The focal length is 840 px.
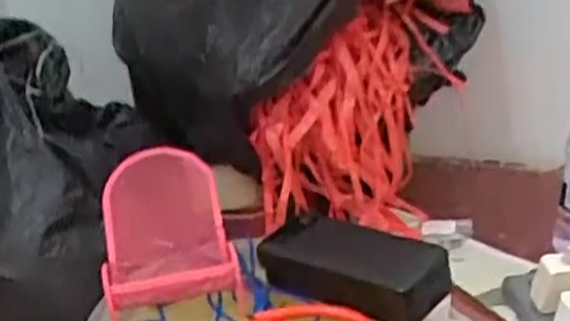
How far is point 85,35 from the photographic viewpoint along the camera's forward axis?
109.7 centimetres

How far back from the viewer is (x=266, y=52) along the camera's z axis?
0.786 meters

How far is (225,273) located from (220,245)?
0.071m

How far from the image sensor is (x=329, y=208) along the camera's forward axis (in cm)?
91.4

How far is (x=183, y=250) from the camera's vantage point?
787 mm

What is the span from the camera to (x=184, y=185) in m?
0.760

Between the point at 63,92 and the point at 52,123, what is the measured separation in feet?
0.113

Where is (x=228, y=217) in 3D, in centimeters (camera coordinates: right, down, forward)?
(-6.3, 6.3, 93.5)

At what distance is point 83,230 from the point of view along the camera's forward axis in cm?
79.1

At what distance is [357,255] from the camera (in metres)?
0.658

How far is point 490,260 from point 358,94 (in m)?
0.222

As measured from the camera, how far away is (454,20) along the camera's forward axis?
889 mm

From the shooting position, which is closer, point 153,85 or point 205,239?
point 205,239

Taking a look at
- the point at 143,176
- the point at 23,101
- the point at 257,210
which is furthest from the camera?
the point at 257,210

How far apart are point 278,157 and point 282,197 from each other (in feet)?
0.184

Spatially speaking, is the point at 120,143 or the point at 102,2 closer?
the point at 120,143

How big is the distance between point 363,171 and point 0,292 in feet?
1.253

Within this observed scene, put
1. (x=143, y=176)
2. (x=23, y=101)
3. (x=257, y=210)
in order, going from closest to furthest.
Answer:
1. (x=143, y=176)
2. (x=23, y=101)
3. (x=257, y=210)

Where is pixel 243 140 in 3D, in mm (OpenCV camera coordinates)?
(-48, -23, 961)

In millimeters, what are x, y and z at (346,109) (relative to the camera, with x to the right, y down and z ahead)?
(66, -54, 900)

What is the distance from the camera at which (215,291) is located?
0.722 meters

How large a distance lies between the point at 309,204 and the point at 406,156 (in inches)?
6.15
